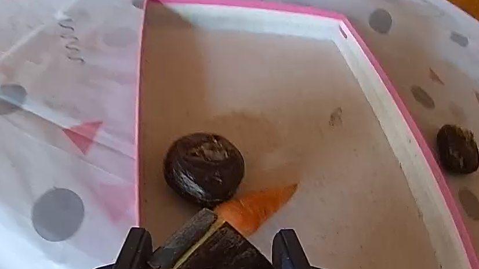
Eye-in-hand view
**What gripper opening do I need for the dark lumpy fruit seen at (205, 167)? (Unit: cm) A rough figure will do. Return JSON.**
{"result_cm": 4}

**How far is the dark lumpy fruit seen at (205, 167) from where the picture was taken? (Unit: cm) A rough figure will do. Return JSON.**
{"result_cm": 18}

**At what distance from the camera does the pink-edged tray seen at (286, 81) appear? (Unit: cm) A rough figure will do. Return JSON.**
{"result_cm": 27}

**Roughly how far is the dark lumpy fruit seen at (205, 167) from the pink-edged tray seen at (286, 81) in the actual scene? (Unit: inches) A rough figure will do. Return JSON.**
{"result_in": 5}

